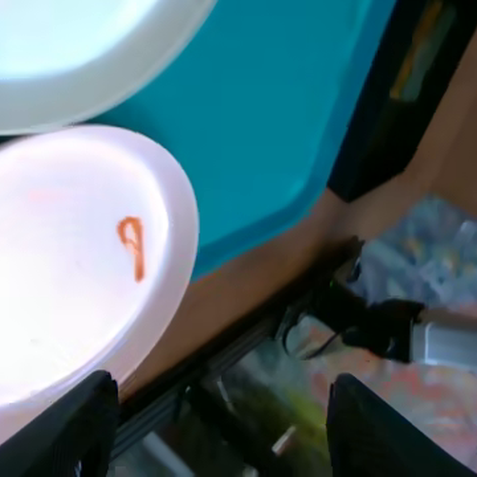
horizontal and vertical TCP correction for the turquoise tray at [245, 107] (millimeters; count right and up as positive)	(15, 24)
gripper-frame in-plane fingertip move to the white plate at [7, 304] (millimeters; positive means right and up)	(-108, -52)
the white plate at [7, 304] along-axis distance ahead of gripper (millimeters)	108
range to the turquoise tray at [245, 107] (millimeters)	291
